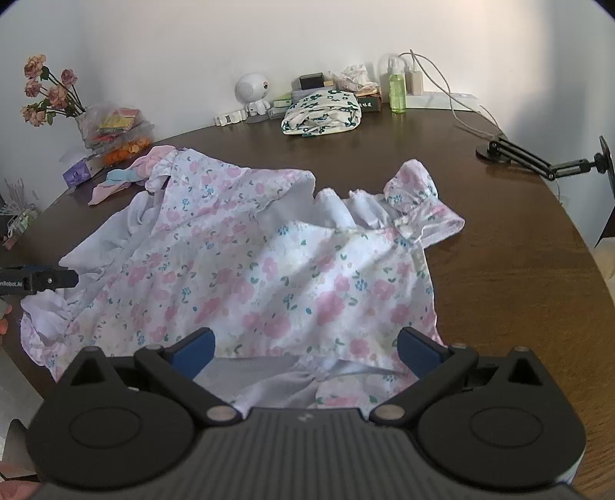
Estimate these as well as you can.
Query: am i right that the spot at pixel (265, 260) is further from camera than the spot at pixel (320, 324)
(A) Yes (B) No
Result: A
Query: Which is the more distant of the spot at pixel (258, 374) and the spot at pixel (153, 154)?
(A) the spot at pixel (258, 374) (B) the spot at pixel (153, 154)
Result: B
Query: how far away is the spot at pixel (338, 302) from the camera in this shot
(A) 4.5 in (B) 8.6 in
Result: B
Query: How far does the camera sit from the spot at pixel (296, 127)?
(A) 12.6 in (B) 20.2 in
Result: B
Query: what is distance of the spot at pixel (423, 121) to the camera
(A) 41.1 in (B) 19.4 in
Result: B
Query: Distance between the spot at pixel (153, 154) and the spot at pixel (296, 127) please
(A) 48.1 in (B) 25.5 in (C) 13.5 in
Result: C
